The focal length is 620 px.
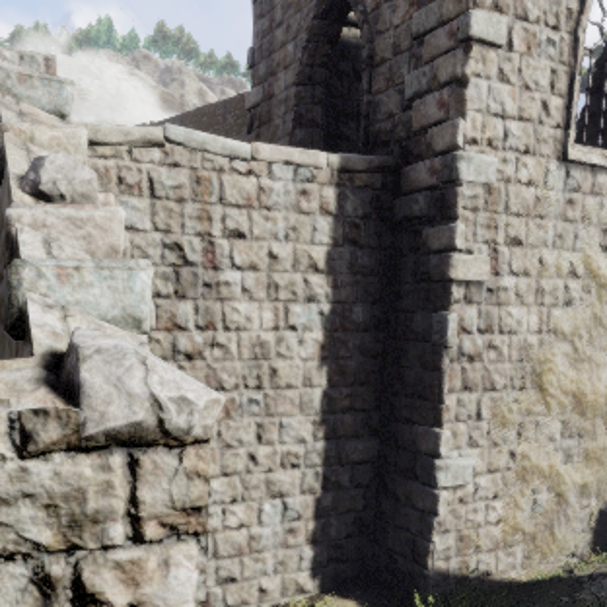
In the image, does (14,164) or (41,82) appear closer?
(14,164)

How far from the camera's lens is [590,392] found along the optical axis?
10796mm

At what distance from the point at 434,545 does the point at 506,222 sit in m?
4.70

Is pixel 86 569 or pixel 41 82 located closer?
pixel 86 569

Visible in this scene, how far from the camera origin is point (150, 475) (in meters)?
2.77

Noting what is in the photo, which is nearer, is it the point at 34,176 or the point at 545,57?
the point at 34,176

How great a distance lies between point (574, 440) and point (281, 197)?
20.2 ft

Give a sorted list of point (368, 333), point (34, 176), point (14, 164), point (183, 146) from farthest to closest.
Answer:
point (368, 333) → point (183, 146) → point (14, 164) → point (34, 176)

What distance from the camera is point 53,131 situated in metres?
6.03

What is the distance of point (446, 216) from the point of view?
9.31 meters

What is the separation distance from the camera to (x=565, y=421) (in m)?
10.5

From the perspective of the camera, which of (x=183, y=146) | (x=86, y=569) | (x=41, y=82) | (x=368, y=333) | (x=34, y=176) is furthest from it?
(x=368, y=333)

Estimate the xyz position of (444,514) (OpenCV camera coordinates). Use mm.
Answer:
(1998, 3053, 8974)

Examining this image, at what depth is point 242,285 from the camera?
347 inches

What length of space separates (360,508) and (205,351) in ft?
12.5

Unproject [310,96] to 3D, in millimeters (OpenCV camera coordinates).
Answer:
(7, -3664, 12479)

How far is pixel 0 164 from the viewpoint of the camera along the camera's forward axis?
5786 millimetres

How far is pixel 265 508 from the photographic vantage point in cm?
897

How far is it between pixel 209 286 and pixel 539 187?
16.3 feet

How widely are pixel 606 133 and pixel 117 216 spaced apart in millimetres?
11801

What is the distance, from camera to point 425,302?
9.52 metres

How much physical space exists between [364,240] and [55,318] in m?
6.88

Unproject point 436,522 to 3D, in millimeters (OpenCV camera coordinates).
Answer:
(1918, 3208, 9067)
